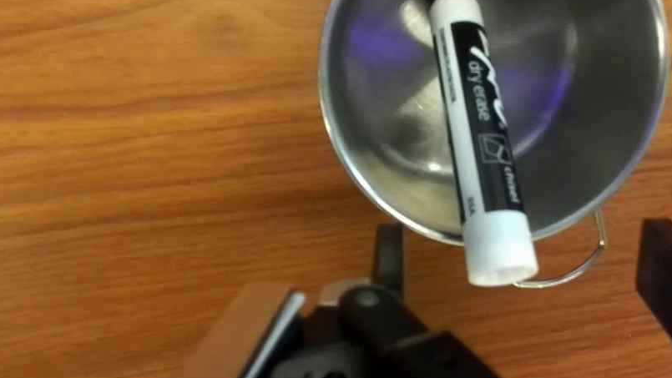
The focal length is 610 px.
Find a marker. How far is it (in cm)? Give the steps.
Position in the image: (478, 109)
Edges: (445, 113), (501, 103)
Apparent span = sqrt((501 - 445)**2 + (113 - 103)**2) = 57 px
Actual span ~ 1.3 cm
Depth = focal length * actual span / apparent span = 610 * 1.3 / 57 = 13.9 cm
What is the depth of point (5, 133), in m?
0.219
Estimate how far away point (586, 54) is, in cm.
19.8
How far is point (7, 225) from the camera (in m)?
0.228
